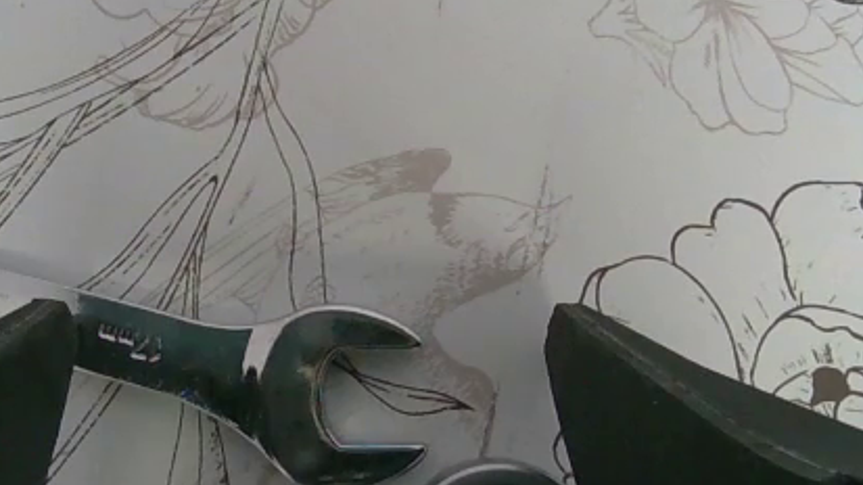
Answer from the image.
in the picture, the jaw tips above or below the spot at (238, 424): Above.
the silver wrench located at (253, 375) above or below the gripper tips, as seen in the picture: Below.
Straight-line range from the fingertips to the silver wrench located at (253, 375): 0.013 m.
